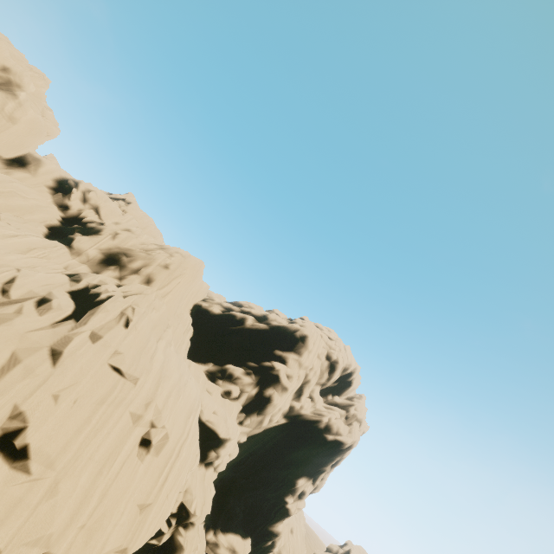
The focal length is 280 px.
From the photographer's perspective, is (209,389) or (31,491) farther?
(209,389)

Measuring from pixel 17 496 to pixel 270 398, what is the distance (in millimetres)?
22481

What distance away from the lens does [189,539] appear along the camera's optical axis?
21.2 meters

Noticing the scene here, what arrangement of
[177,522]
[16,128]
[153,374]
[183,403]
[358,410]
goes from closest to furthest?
1. [153,374]
2. [183,403]
3. [177,522]
4. [16,128]
5. [358,410]

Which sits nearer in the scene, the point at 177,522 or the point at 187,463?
the point at 187,463

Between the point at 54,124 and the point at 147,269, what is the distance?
3321 cm

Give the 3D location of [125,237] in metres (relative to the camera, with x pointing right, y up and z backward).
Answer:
(-14.85, 3.87, -27.23)

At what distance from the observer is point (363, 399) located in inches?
1693

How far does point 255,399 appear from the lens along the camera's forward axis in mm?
29984

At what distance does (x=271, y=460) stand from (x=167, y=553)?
17.3 m

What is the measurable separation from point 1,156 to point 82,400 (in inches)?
1218

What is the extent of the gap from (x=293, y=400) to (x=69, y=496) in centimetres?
2696

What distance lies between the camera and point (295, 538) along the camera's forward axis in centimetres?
4634

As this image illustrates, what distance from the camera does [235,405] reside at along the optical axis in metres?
27.8

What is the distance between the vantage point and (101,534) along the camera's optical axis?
12.1 metres

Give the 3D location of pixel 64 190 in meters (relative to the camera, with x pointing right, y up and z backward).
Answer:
(-23.71, 9.61, -30.91)

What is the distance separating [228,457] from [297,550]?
3354 centimetres

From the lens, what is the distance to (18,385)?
1104 centimetres

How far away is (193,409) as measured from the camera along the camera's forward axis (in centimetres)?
1923

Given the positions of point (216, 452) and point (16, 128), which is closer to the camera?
point (216, 452)

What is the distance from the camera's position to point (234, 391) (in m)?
28.0

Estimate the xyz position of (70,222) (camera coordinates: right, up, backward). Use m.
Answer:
(-21.22, 5.56, -28.47)

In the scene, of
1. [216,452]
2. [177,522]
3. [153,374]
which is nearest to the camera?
[153,374]
